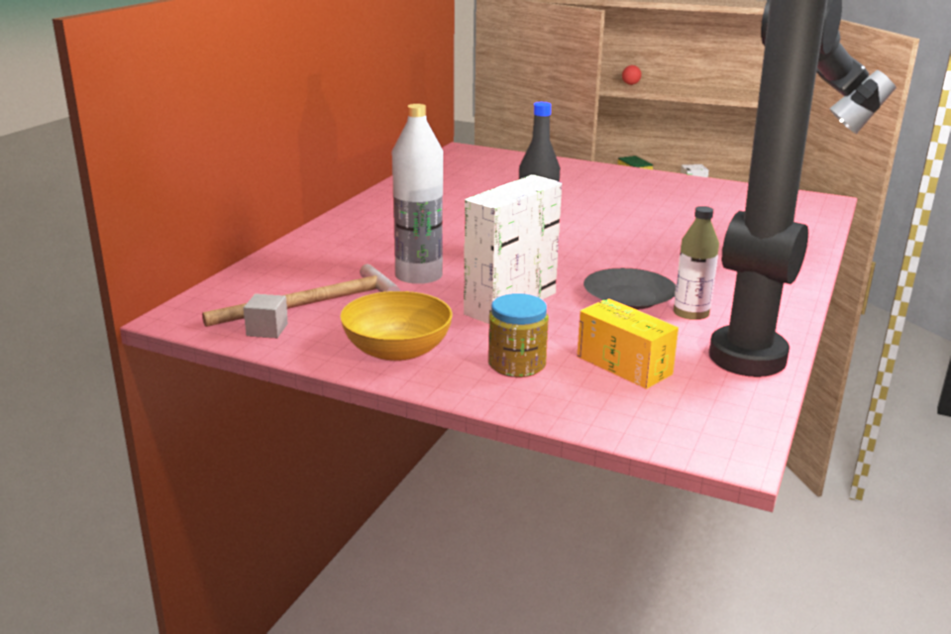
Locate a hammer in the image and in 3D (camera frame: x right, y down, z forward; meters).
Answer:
(312, 295), at (-0.277, -0.036, 1.609)

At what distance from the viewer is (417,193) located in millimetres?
1633

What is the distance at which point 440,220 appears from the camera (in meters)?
1.682

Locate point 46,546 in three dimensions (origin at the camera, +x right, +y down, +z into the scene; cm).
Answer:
(-109.4, 58.4, 241.4)

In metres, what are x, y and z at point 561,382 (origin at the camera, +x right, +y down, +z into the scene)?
(0.126, 0.097, 1.393)

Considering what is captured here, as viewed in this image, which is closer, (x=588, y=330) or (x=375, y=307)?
(x=588, y=330)

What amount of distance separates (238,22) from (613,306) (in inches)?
32.56

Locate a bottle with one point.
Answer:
[696, 267]

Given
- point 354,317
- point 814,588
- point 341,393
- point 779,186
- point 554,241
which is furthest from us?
point 814,588

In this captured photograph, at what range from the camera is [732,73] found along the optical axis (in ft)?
9.009

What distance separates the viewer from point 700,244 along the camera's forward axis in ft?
5.032

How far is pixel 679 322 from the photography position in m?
1.581

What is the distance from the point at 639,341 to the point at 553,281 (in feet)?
1.087

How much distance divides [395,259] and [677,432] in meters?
0.658

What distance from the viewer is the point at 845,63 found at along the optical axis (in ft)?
5.109

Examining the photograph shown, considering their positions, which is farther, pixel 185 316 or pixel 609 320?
pixel 185 316

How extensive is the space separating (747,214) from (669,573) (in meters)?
1.278

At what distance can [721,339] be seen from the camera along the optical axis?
1.451m

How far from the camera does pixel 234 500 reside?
1931 millimetres
